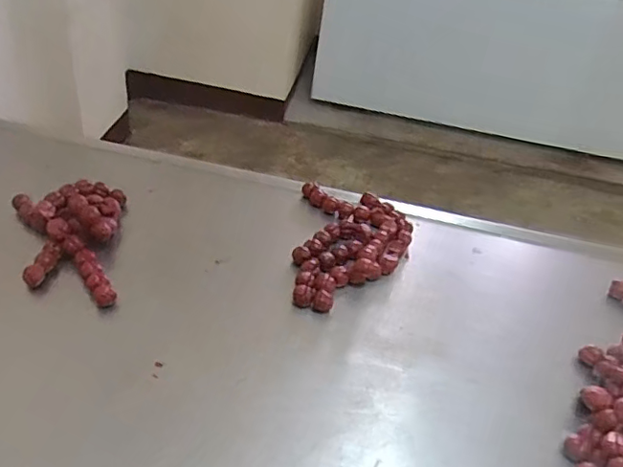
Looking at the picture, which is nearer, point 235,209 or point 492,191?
point 235,209

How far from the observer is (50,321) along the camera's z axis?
876 mm

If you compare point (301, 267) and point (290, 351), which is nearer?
point (290, 351)

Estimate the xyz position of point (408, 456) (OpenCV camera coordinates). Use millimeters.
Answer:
(132, 307, 768)

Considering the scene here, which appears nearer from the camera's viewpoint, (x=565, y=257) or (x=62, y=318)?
(x=62, y=318)

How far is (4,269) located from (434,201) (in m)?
2.00

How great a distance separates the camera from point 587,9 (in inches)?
99.78

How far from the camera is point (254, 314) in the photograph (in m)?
0.93

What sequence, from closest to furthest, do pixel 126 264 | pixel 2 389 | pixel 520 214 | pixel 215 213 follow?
pixel 2 389, pixel 126 264, pixel 215 213, pixel 520 214

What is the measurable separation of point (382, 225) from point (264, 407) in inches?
17.54

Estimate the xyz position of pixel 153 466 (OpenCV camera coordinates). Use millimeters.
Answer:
(-204, 301, 705)

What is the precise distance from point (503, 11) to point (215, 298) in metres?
2.32

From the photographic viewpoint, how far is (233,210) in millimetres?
1106

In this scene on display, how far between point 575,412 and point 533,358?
0.10m

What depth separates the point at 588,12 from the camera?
99.98 inches

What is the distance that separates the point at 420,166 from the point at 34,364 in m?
2.23

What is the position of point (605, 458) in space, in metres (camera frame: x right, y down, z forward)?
(0.385, 0.296, 0.748)

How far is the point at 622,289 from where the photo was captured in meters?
1.04

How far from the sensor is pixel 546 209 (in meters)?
2.48

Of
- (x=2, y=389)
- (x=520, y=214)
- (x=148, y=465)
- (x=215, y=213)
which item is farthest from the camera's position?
(x=520, y=214)

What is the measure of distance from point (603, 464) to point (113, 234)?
827mm

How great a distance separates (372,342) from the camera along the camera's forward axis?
2.978 feet

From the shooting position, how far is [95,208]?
37.89 inches
